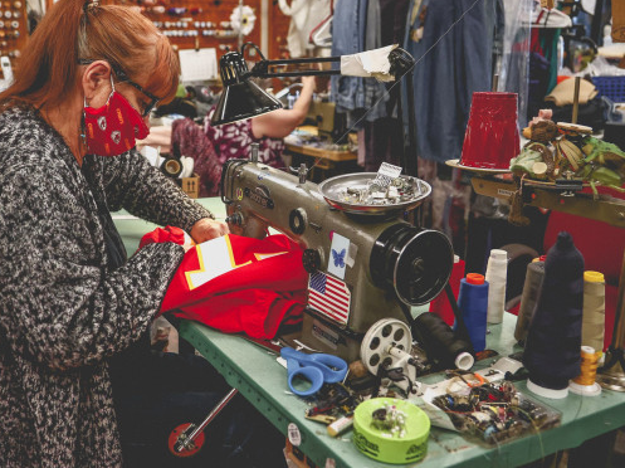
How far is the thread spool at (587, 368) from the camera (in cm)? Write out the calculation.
Edge pixels: (591, 347), (576, 394)
Actual size ≈ 9.6 cm
Size in pixels = √((591 − 576)² + (394 − 347)²) = 49 px
Focal length ≈ 620 px
Depth = focal length × actual size / size in pixels = 620 × 9.6 / 49 = 121.5 cm
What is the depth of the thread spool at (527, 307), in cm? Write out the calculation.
Edge pixels: (540, 256), (520, 345)
Actual size ≈ 20.8 cm
Size in pixels = √((540 − 520)² + (345 − 256)²) = 91 px
Depth = focal length × actual size / size in pixels = 620 × 20.8 / 91 = 141.7 cm
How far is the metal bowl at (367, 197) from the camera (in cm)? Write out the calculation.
Edge pixels: (320, 191), (431, 191)
Actual size ≈ 24.0 cm
Size in pixels = 431 − 320 = 111 px
Depth = focal length × actual size / size in pixels = 620 × 24.0 / 111 = 134.1 cm
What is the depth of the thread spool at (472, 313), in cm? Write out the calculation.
Edge pixels: (478, 273), (475, 353)
Actual size ≈ 18.0 cm
Size in pixels = √((478 − 475)² + (353 − 273)²) = 80 px
Depth = focal length × actual size / size in pixels = 620 × 18.0 / 80 = 139.5 cm
